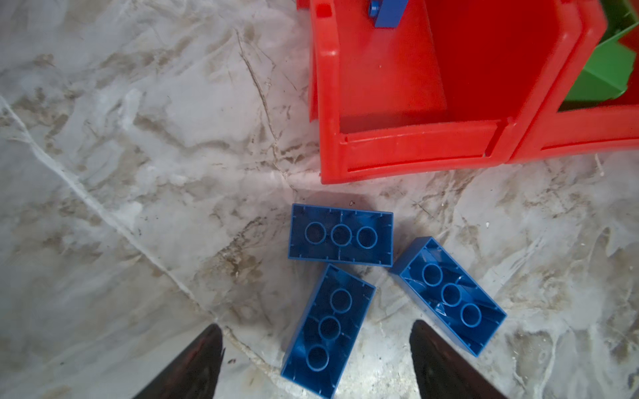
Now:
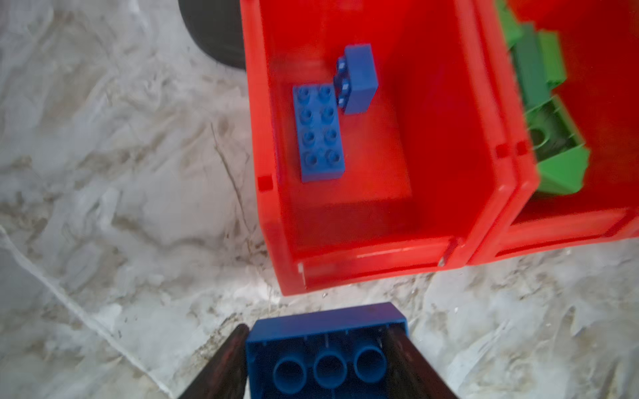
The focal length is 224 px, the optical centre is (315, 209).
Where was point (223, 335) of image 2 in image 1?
[246, 238]
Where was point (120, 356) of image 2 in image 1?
[140, 255]
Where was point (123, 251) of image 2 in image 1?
[145, 150]
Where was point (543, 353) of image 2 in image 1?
[578, 273]
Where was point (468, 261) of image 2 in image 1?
[512, 156]
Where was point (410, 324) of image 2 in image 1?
[440, 237]
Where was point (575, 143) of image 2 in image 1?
[632, 21]
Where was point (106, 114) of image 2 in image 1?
[130, 17]
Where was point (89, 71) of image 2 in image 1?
out of view
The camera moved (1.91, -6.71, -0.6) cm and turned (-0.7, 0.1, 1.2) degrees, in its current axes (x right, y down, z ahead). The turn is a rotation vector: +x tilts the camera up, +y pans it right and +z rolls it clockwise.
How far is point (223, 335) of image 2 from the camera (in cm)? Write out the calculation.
In image 1: (246, 238)
Lens distortion: small, but non-square pixels can throw off triangulation
Depth by eye: about 16.2 cm
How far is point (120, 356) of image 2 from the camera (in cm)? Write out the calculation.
In image 1: (140, 255)
Lens distortion: small, but non-square pixels can throw off triangulation
Depth by eye: about 15.6 cm
